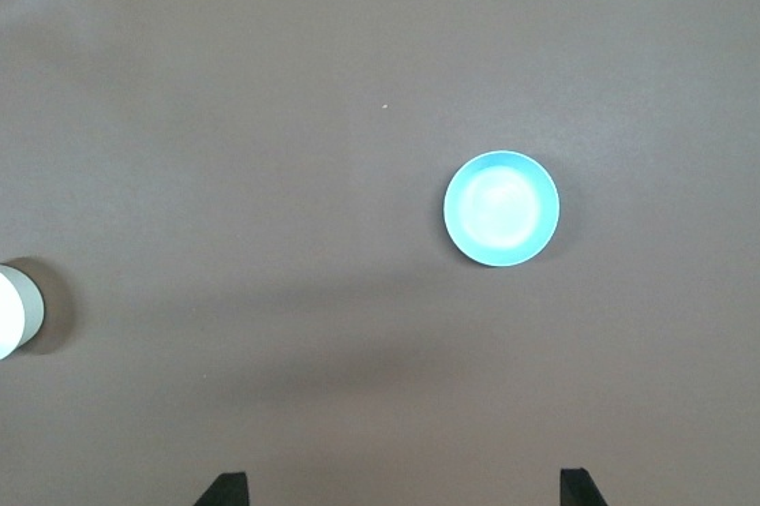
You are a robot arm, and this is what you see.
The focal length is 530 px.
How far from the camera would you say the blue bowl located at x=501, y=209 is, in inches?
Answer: It's about 23.2 in away.
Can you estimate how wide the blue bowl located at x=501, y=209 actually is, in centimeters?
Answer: Close to 12.7 cm.
